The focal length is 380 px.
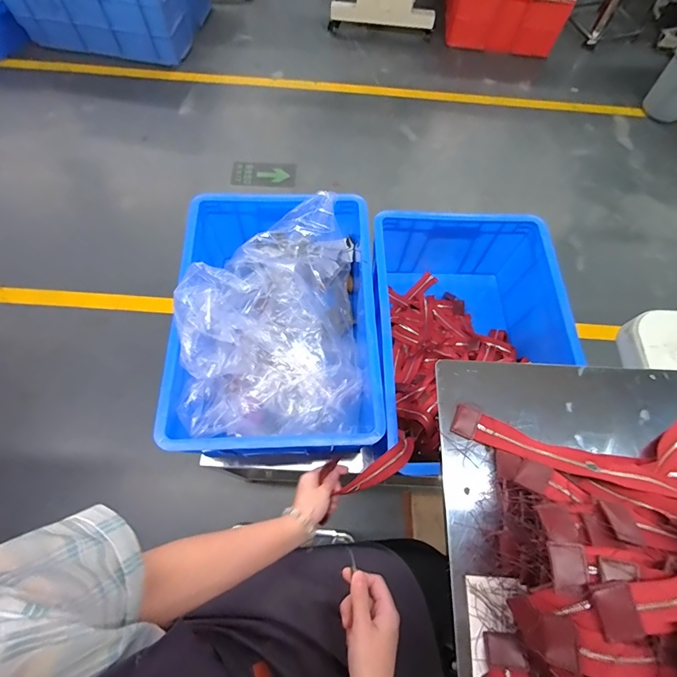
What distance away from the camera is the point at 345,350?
85.3cm

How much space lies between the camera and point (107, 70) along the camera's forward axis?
1.995 m

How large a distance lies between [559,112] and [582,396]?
2.251 meters

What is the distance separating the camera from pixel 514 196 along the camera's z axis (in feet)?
6.286

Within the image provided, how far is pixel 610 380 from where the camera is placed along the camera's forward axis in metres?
0.463

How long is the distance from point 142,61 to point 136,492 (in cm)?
215.8

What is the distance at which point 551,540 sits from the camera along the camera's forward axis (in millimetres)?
297

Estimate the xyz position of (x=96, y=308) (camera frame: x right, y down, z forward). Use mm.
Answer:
(-954, -117, 1489)

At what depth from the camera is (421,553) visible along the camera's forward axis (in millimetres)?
585

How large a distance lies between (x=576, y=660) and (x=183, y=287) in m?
0.640

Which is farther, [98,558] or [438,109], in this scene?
[438,109]

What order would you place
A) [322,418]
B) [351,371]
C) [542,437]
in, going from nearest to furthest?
[542,437], [322,418], [351,371]

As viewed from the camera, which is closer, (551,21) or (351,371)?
(351,371)

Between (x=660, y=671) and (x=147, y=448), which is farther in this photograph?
(x=147, y=448)

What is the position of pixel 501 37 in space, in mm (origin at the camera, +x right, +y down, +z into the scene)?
(921, -1704, 2140)

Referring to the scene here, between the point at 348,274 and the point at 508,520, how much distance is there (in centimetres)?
62.5

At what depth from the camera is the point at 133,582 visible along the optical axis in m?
0.321

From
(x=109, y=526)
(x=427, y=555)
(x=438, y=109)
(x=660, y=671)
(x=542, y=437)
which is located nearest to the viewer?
(x=660, y=671)

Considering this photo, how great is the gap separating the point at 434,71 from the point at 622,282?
1513 millimetres

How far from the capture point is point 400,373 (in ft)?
2.685

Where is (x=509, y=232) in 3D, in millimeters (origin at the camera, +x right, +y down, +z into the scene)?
(377, -233, 832)

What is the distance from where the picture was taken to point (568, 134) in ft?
6.532

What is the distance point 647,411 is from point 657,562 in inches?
8.71
